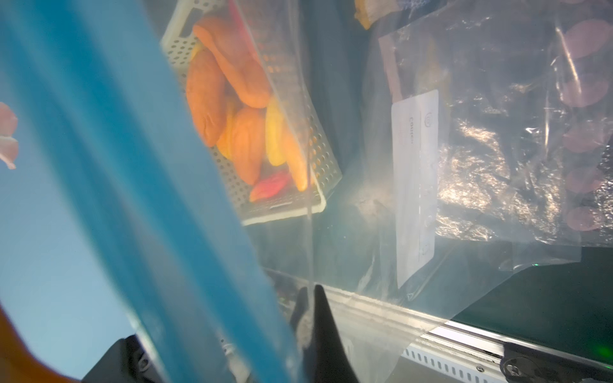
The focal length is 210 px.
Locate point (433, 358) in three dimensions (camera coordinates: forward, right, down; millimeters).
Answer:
(397, 235, 309)

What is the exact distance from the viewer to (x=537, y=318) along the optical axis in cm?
27.7

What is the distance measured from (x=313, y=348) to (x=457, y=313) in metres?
0.37

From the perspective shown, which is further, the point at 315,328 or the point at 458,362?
the point at 458,362

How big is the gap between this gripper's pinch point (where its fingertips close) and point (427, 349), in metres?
0.45

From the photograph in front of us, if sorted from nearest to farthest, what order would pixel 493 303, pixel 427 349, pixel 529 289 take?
pixel 529 289
pixel 493 303
pixel 427 349

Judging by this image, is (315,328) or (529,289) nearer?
(315,328)

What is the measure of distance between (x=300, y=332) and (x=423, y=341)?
457mm

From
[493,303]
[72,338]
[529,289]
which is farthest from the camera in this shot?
[72,338]

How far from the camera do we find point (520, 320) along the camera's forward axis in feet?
0.95

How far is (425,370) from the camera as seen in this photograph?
419mm

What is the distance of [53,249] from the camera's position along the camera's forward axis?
52.4 cm

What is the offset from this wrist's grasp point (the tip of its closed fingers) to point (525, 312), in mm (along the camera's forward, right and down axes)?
(187, 287, 114)

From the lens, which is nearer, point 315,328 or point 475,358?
point 315,328

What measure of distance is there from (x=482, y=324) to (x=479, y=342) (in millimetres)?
38

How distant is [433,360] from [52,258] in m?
0.88

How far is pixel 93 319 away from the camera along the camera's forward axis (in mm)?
567

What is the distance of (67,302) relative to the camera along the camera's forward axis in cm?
54.2

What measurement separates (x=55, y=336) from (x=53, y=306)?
0.08 m

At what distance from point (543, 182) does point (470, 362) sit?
326 millimetres

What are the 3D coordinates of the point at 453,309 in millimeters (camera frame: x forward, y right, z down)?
(322, 221, 182)

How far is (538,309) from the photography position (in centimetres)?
27.2

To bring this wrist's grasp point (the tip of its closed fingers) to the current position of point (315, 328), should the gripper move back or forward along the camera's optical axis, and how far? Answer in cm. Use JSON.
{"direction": "back", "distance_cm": 2.0}

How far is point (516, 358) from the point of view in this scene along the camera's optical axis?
0.999 ft

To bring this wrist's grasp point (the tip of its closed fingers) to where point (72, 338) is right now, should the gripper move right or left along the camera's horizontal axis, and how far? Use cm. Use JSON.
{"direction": "left", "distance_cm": 60.1}

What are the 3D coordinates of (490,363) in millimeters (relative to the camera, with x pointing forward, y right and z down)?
(330, 283, 265)

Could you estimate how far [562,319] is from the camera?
262 mm
